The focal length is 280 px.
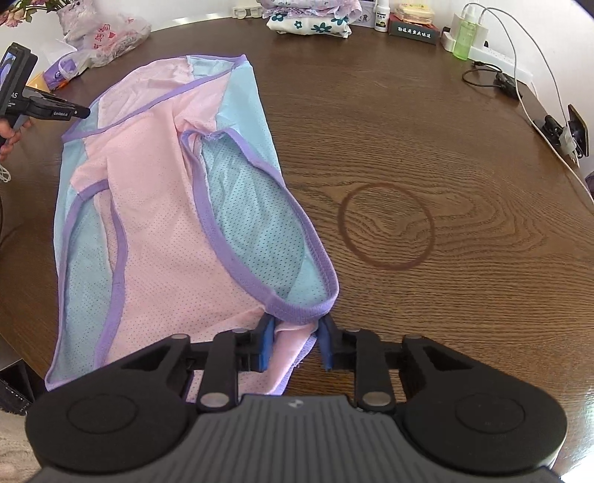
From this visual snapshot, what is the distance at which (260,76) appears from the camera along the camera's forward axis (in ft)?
1.037

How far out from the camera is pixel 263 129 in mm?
250

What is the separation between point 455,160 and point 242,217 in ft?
0.703

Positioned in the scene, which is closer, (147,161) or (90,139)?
(147,161)

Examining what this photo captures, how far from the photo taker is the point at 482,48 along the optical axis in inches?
14.13

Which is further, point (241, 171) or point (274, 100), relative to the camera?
point (274, 100)

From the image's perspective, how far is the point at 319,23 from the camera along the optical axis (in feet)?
1.162

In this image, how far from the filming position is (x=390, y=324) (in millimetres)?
169

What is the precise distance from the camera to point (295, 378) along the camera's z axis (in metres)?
0.144

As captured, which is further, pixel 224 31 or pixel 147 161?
pixel 224 31

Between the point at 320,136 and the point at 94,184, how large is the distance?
0.242 metres

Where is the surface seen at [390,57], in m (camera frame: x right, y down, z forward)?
(0.150, -0.314, 0.350)

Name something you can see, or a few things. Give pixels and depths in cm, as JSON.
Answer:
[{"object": "power strip", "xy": [493, 55], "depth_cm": 35.3}, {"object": "brown wooden table", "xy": [408, 148], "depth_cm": 24.3}]

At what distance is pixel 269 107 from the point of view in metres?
0.277

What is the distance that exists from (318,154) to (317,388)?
0.190m

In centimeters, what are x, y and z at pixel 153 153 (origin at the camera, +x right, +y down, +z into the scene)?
(-14.7, -10.0, 24.3)

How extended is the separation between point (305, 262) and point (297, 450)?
0.148 m

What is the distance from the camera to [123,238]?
0.200m
